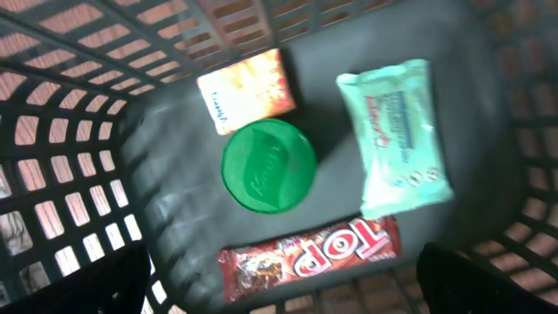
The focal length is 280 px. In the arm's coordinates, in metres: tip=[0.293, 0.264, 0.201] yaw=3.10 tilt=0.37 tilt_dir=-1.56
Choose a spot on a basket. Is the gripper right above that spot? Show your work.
Basket: at (107, 130)
Where the gripper would land: (282, 193)
Error right in the picture ≈ -0.164 m
Error up in the picture ≈ 0.043 m
Picture right, in the arm's axes = (cos(yaw), sin(yaw)) = (cos(3.10), sin(3.10)) = (-0.999, 0.042)
Picture up, in the arm's axes = (-sin(yaw), cos(yaw)) = (-0.042, -0.999)
Move = error right × picture right + error up × picture up = -0.164 × (-0.999, 0.042) + 0.043 × (-0.042, -0.999) = (0.162, -0.050) m
New position = tip + move = (0.293, 0.264) + (0.162, -0.050) = (0.455, 0.214) m
Distance to move = √(0.162² + (-0.050)²) = 0.170 m
Lined up (within 0.02 m)? 0.170 ≥ 0.02, so no
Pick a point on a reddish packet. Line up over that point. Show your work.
Reddish packet: at (357, 242)
Where the gripper would land: (282, 193)
Error right in the picture ≈ 0.070 m
Error up in the picture ≈ -0.060 m
Picture right, in the arm's axes = (cos(yaw), sin(yaw)) = (cos(3.10), sin(3.10)) = (-0.999, 0.042)
Picture up, in the arm's axes = (-sin(yaw), cos(yaw)) = (-0.042, -0.999)
Move = error right × picture right + error up × picture up = 0.070 × (-0.999, 0.042) + (-0.060) × (-0.042, -0.999) = (-0.067, 0.063) m
New position = tip + move = (0.293, 0.264) + (-0.067, 0.063) = (0.226, 0.327) m
Distance to move = √((-0.067)² + 0.063²) = 0.092 m
Lined up before the move (within 0.02 m)? 0.092 ≥ 0.02, so no
